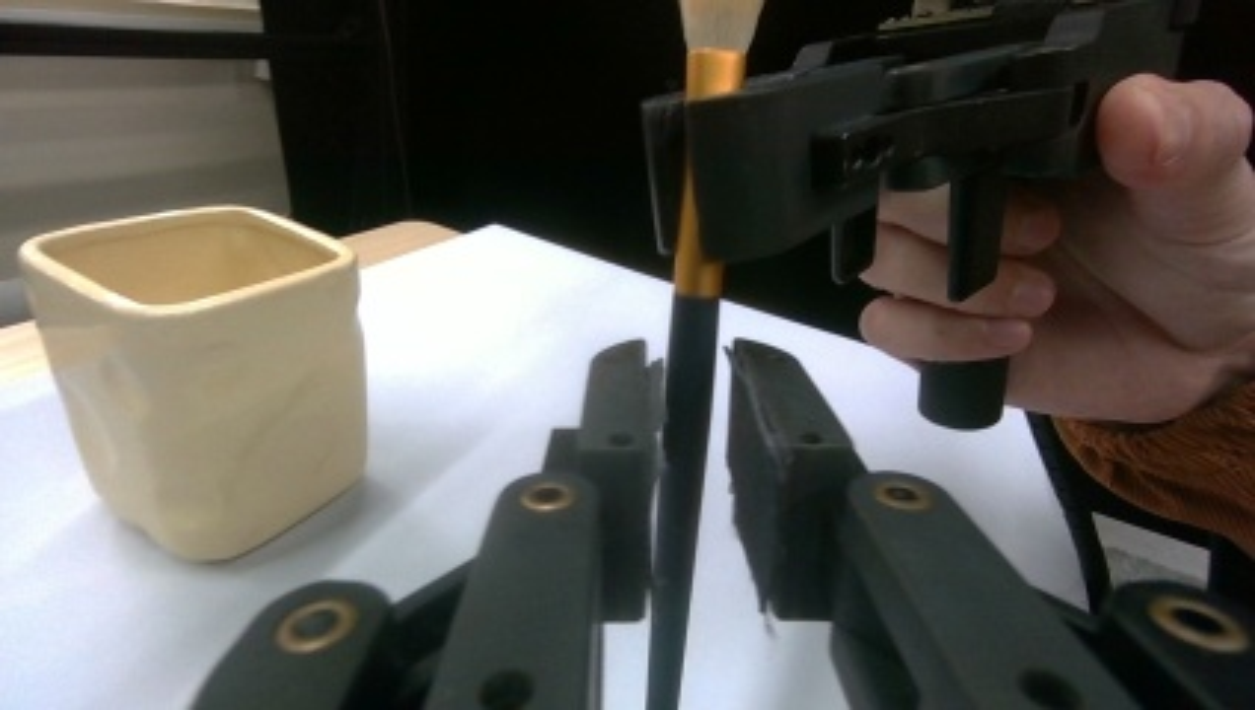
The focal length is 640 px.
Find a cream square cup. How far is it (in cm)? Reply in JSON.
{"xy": [258, 383], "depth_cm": 21.7}
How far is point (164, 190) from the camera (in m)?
1.378
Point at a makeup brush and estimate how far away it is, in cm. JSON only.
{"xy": [685, 436], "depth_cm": 9.1}
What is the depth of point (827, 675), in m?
0.242
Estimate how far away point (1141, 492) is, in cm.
22.3
